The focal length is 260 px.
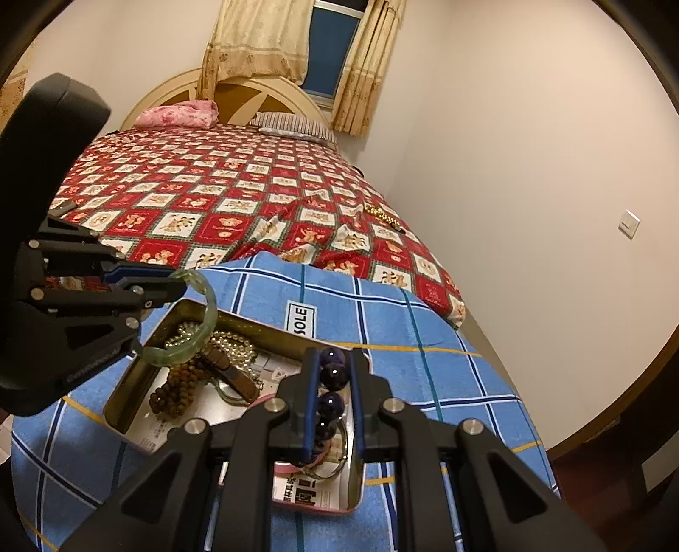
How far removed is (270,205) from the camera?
20.81 inches

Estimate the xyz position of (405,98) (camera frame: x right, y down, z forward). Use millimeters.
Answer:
(662, -1719, 1799)

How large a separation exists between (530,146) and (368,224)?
114.9cm

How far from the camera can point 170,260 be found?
0.34 metres

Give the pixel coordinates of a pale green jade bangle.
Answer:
(204, 323)

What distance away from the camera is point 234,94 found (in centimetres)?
151.1

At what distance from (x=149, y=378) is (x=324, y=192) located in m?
0.65

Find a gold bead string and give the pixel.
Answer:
(384, 217)

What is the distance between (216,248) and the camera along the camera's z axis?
15.11 inches

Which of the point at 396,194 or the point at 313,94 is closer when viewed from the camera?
the point at 313,94

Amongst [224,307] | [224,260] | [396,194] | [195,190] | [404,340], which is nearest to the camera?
[224,307]

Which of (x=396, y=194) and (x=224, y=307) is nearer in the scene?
(x=224, y=307)

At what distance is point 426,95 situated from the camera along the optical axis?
1.71m

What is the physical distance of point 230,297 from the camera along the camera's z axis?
11.51 inches

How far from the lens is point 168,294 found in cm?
14.6

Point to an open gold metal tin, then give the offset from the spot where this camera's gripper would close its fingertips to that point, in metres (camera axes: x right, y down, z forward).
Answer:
(127,382), offset (-0.164, 0.038, 0.022)

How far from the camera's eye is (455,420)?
239 mm

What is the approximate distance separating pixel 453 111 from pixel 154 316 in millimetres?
2102

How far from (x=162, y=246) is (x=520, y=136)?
5.297 ft

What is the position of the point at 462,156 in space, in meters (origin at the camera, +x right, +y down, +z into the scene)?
(0.872, -0.884, 1.405)

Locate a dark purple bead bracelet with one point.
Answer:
(331, 382)
